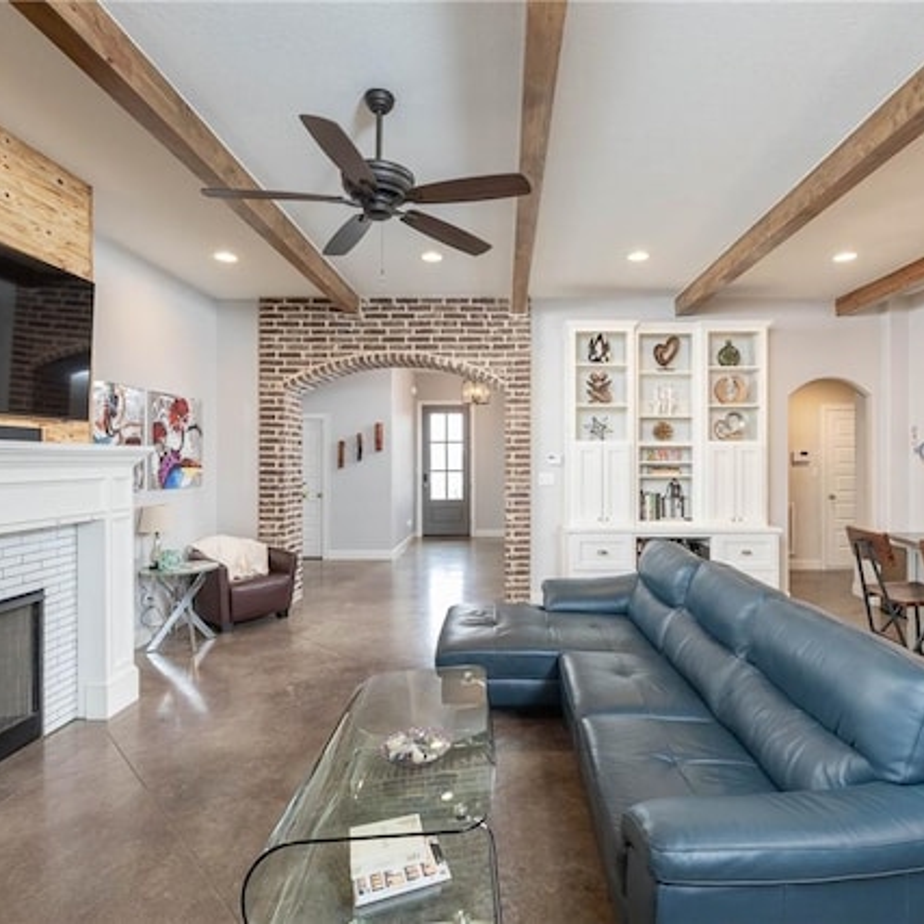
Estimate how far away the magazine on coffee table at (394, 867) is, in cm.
163.1
